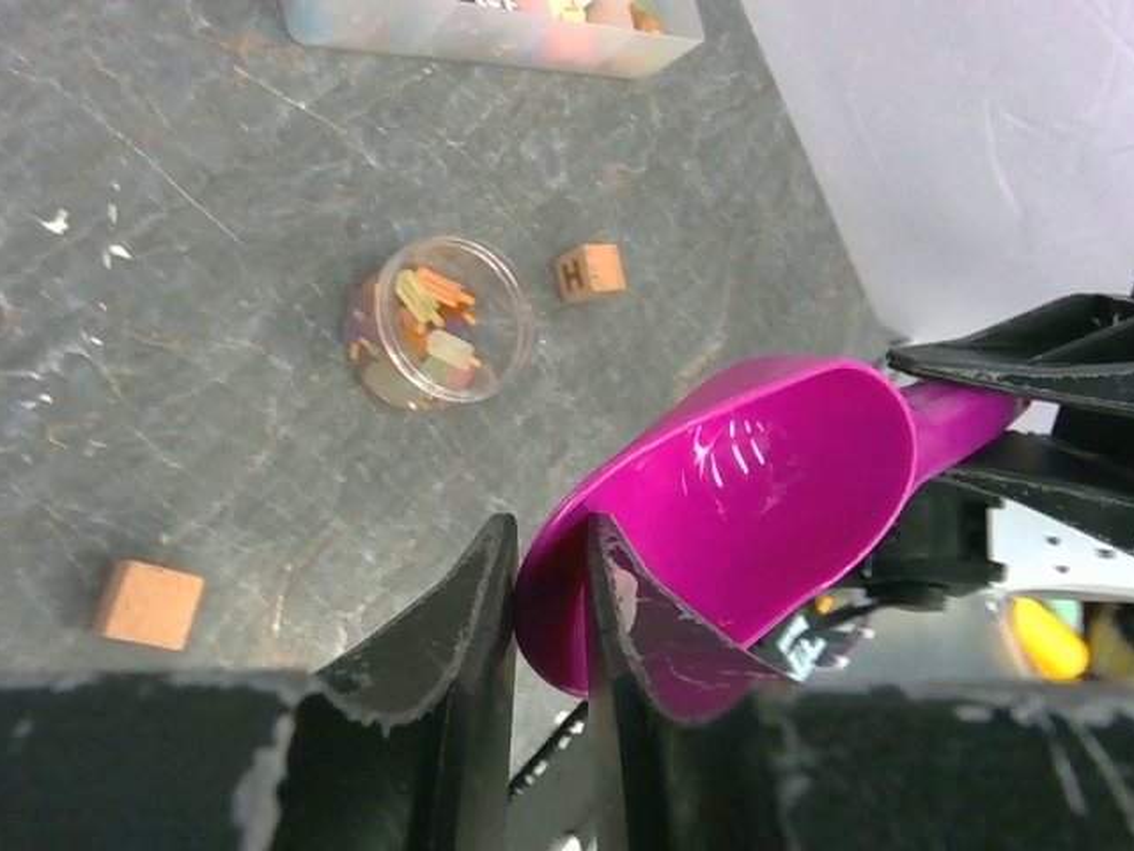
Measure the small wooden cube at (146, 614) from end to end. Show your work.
Actual size ≈ 2.9 cm
Edges: (139, 641), (159, 568)
Size in the image = √((159 − 139)² + (641 − 568)²) = 76 px
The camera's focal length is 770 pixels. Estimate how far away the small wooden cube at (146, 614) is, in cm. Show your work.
Depth = focal length × actual size / size in the image = 770 × 2.9 / 76 = 29.4 cm
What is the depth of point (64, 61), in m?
0.335
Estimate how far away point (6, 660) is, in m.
0.292
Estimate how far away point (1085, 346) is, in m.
0.229
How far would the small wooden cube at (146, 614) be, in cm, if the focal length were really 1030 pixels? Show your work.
Depth = focal length × actual size / size in the image = 1030 × 2.9 / 76 = 39.3 cm
